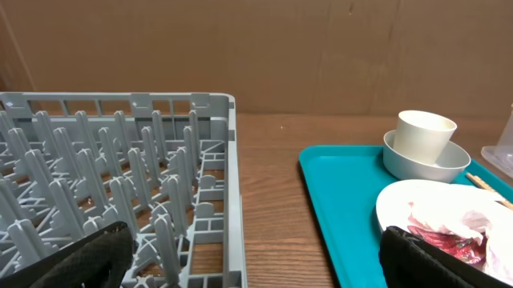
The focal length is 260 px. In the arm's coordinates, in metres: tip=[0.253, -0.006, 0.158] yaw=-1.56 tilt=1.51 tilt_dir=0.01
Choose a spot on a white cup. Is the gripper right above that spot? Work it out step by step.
White cup: at (425, 131)
Where the gripper would land: below the picture
Gap right in the picture ≈ 0.243 m
Gap up in the picture ≈ 0.262 m
Picture right, in the arm's axes = (cos(yaw), sin(yaw)) = (cos(-1.56), sin(-1.56)) = (0.011, -1.000)
Picture up, in the arm's axes = (-sin(yaw), cos(yaw)) = (1.000, 0.011)
Move = gap right × picture right + gap up × picture up = 0.243 × (0.011, -1.000) + 0.262 × (1.000, 0.011) = (0.265, -0.240) m
Target = tip + move = (0.253, -0.006) + (0.265, -0.240) = (0.518, -0.246) m
Distance to move = √(0.265² + (-0.240)²) = 0.358 m
Lined up (within 0.02 m)? 0.358 ≥ 0.02, so no
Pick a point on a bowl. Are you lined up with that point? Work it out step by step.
Bowl: at (405, 168)
Where the gripper would land: below the picture
Gap right in the picture ≈ 0.226 m
Gap up in the picture ≈ 0.249 m
Picture right, in the arm's axes = (cos(yaw), sin(yaw)) = (cos(-1.56), sin(-1.56)) = (0.011, -1.000)
Picture up, in the arm's axes = (-sin(yaw), cos(yaw)) = (1.000, 0.011)
Move = gap right × picture right + gap up × picture up = 0.226 × (0.011, -1.000) + 0.249 × (1.000, 0.011) = (0.251, -0.223) m
Target = tip + move = (0.253, -0.006) + (0.251, -0.223) = (0.504, -0.229) m
Distance to move = √(0.251² + (-0.223)²) = 0.336 m
Lined up (within 0.02 m)? 0.336 ≥ 0.02, so no
